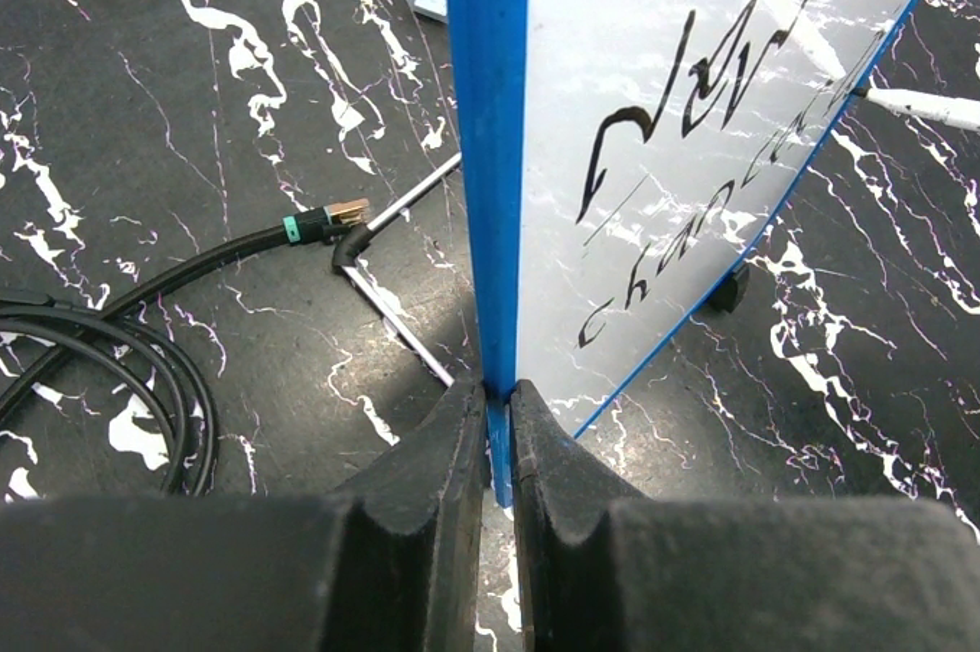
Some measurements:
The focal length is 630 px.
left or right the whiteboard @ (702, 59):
Right.
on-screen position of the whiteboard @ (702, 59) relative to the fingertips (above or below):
Above.
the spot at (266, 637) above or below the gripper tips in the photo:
Below.
